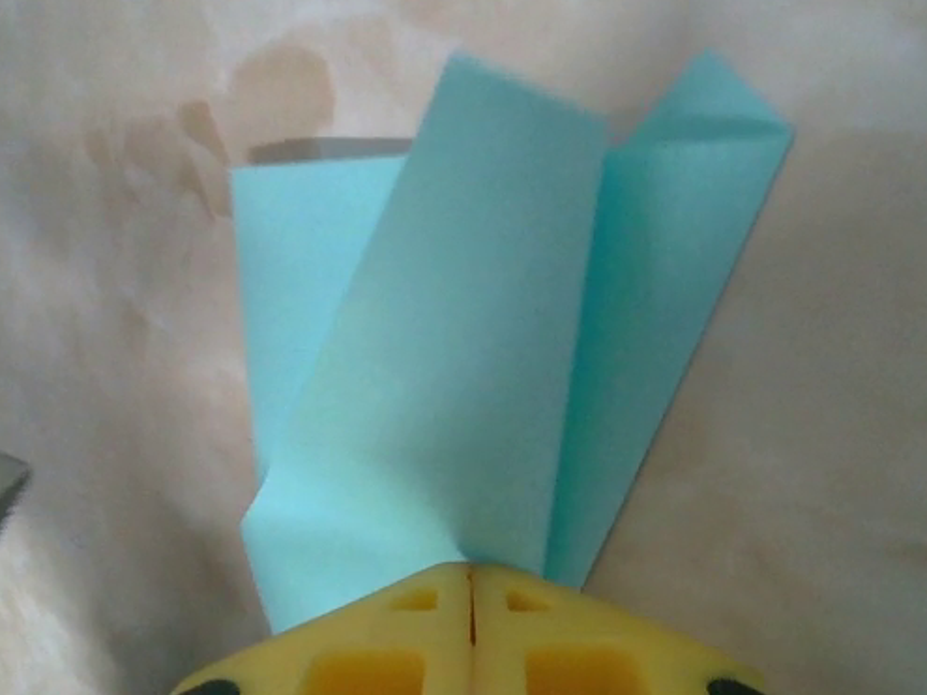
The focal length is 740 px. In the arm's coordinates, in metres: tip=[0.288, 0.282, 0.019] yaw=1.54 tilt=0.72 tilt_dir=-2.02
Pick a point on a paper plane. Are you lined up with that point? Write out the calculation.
Paper plane: at (465, 394)
Where the gripper would land, going straight down: (515, 571)
Error right in the image ≈ -0.002 m
Error up in the image ≈ 0.027 m
Image right, in the arm's axes = (cos(yaw), sin(yaw)) = (cos(1.54), sin(1.54)) = (0.031, 1.000)
Image up, in the arm's axes = (-sin(yaw), cos(yaw)) = (-1.000, 0.031)
Move = error right × image right + error up × image up = -0.002 × (0.031, 1.000) + 0.027 × (-1.000, 0.031) = (-0.027, -0.001) m
Goal = tip + move = (0.288, 0.282) + (-0.027, -0.001) = (0.261, 0.281) m
Length of the move = √((-0.027)² + (-0.001)²) = 0.027 m
Lined up (within 0.02 m)? 0.027 ≥ 0.02, so no
